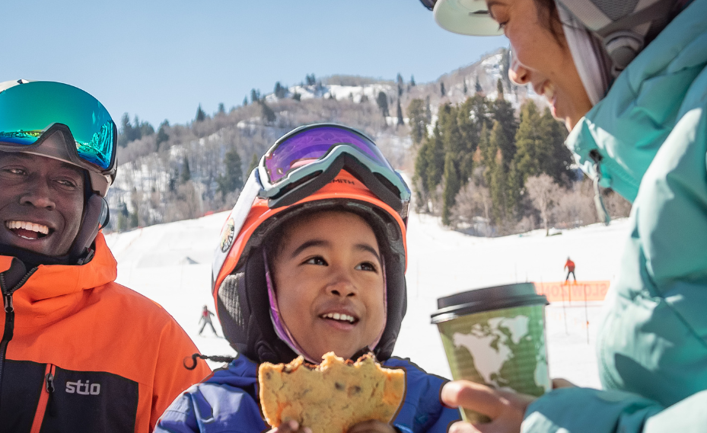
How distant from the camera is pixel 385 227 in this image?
10.0 ft

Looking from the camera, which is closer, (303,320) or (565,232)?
(303,320)

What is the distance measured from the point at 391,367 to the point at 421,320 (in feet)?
94.0

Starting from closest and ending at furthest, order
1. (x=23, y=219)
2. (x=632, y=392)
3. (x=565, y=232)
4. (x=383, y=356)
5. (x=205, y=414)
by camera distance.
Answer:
(x=632, y=392) → (x=205, y=414) → (x=383, y=356) → (x=23, y=219) → (x=565, y=232)

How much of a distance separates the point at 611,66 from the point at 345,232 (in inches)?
54.6

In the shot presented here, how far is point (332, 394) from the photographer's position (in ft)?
6.26

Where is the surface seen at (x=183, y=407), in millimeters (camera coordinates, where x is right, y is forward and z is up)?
(-543, 2509, -608)

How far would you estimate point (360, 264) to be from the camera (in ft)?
9.42

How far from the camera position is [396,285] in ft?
10.3

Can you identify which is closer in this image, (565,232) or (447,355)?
(447,355)

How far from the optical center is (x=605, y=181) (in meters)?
1.73

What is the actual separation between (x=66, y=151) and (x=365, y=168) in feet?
5.13

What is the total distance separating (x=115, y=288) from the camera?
3.69 m

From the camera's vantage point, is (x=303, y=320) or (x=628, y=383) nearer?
(x=628, y=383)

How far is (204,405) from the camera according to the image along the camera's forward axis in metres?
2.49

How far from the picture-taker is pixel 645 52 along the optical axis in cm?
145

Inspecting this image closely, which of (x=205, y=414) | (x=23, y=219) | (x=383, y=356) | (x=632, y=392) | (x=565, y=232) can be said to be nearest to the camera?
(x=632, y=392)

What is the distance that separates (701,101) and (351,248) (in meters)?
1.66

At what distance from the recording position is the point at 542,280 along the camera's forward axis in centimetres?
4247

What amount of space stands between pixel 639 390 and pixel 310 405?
2.60 feet

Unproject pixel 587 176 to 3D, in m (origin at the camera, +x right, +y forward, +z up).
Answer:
(0.52, 1.83, 0.09)

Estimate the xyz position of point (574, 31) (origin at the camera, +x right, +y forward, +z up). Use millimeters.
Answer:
(448, 1668, 378)

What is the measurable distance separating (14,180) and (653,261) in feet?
9.91
